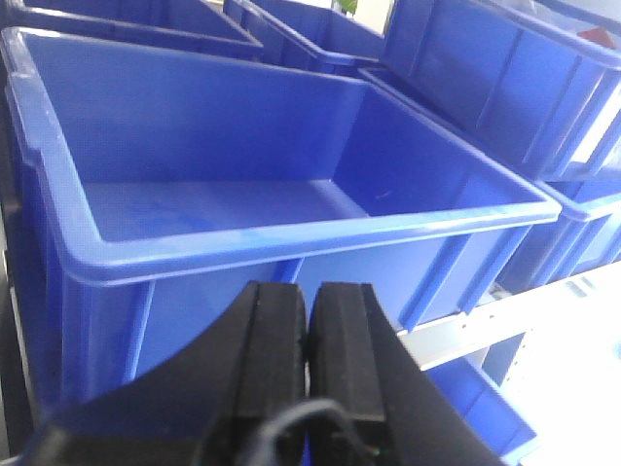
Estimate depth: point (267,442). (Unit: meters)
0.073

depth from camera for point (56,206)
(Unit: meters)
0.255

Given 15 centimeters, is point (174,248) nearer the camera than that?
No.

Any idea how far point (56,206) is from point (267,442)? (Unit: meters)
0.227

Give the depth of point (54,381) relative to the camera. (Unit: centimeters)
34.5

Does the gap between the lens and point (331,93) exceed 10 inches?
Yes.

